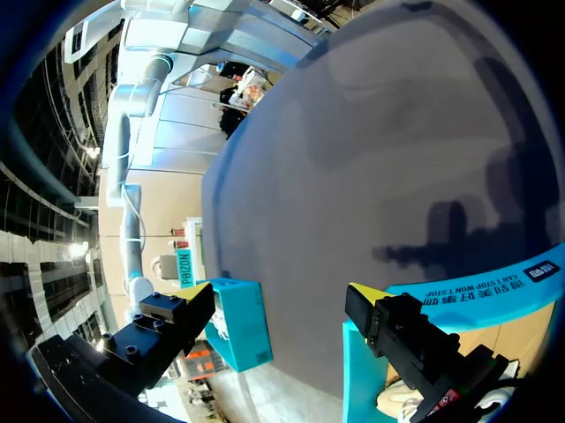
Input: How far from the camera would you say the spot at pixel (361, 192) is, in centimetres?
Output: 31 cm
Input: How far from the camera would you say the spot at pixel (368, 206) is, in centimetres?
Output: 30 cm
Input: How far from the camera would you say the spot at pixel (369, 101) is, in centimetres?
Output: 28 cm
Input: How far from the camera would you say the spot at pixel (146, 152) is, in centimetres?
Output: 160 cm
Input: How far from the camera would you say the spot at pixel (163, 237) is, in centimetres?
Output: 196 cm
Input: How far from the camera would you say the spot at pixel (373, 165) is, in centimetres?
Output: 29 cm
